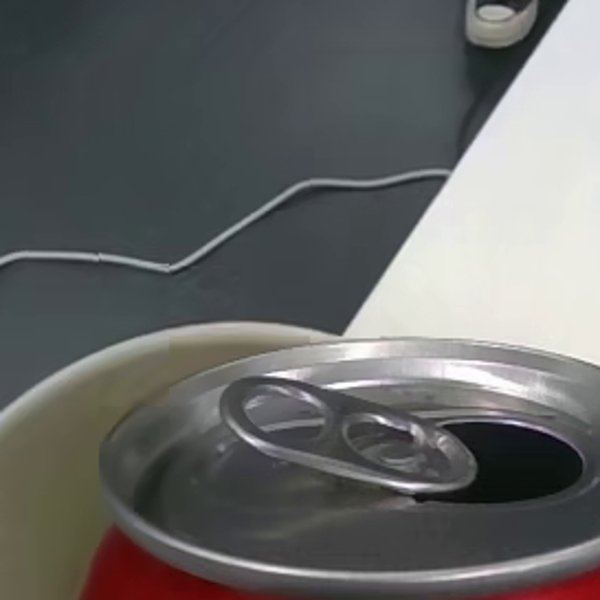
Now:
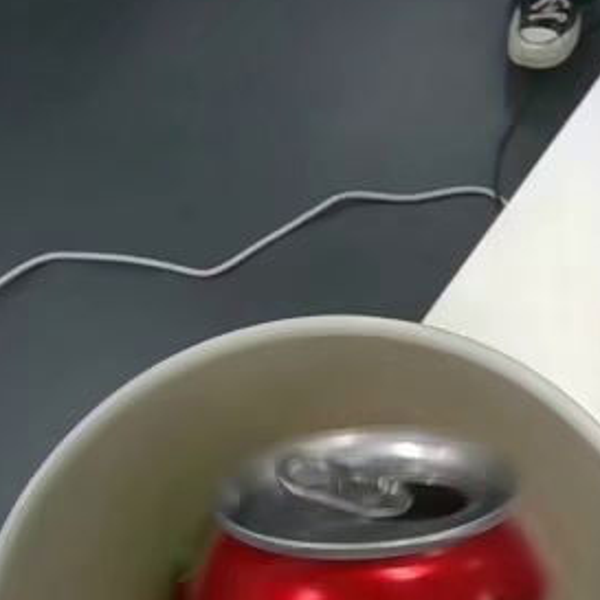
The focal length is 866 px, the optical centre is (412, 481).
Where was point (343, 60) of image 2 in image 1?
[301, 47]
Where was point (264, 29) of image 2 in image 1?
[220, 19]
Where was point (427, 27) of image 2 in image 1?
[383, 10]
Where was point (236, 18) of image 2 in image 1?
[190, 9]
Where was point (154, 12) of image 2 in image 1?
[108, 5]
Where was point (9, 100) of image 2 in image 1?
out of view
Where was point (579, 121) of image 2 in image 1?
[509, 107]
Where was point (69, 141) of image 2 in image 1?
[28, 141]
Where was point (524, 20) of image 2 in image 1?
out of view
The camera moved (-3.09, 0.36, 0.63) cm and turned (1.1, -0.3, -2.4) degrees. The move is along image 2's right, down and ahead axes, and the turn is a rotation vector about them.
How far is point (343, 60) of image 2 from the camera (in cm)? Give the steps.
In image 1: (301, 47)
Lens distortion: small
Without the rotation = (301, 47) rotated by (-1.1, 0.3, 2.4) degrees = (324, 64)
Shift in x = 324 - 343 = -19 px
Pixels from centre = 324 - 412 = -88 px
Depth = (focal length · move right - pixels from centre · move ahead) / shift = (866 · (-3.09) - (-88) · 0.63) / (-19) = (-2675.94 - (-55.44)) / (-19) = -2620.5 / (-19) = 137.9 cm
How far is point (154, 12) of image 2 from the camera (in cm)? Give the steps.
In image 1: (108, 5)
Lens distortion: small
Without the rotation = (108, 5) rotated by (-1.1, 0.3, 2.4) degrees = (136, 15)
Shift in x = 136 - 154 = -18 px
Pixels from centre = 136 - 412 = -276 px
Depth = (focal length · move right - pixels from centre · move ahead) / shift = (866 · (-3.09) - (-276) · 0.63) / (-18) = (-2675.94 - (-173.88)) / (-18) = -2502.06 / (-18) = 139.0 cm
